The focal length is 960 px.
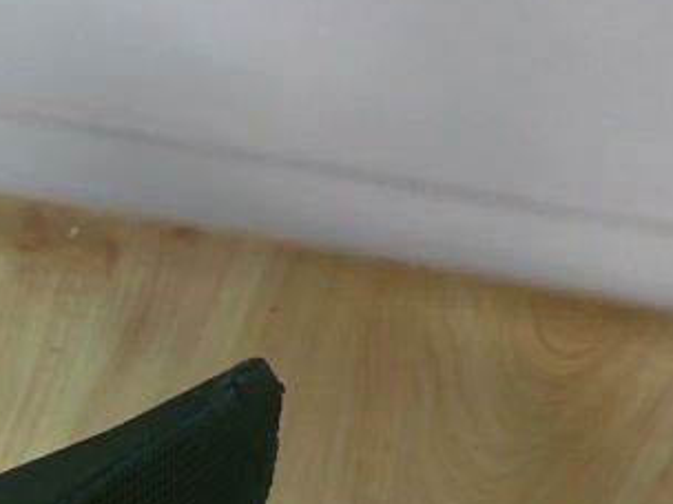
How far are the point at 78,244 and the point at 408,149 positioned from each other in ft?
0.406

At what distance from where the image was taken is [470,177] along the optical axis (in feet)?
0.481

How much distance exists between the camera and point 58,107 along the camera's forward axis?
16.1 cm

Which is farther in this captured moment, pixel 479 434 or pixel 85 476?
pixel 479 434

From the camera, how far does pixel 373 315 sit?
0.236 m

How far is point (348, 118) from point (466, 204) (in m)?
0.022

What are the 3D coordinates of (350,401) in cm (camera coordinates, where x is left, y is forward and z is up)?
(-0.5, 24.0, -3.7)

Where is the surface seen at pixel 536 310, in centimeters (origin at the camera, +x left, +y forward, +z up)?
(-4.8, 22.7, -1.4)

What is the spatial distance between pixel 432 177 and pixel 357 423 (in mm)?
107

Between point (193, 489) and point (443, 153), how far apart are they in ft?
0.198

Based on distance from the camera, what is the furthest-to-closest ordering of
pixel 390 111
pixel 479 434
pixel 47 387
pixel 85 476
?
pixel 47 387 → pixel 479 434 → pixel 390 111 → pixel 85 476

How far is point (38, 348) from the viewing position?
0.837ft

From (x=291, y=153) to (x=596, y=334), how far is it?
10.5 centimetres

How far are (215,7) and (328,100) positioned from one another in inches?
0.86

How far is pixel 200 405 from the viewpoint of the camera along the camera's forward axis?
0.129 meters

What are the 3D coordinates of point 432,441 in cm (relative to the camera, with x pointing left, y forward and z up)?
(-2.4, 23.7, -4.7)

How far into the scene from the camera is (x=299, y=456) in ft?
0.803

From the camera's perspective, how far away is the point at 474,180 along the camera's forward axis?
0.481 feet

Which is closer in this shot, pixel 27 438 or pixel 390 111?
pixel 390 111

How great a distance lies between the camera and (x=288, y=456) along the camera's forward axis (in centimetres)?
24.5

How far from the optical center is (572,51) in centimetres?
14.0

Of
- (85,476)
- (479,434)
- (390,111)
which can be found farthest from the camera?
(479,434)

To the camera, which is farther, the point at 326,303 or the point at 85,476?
the point at 326,303
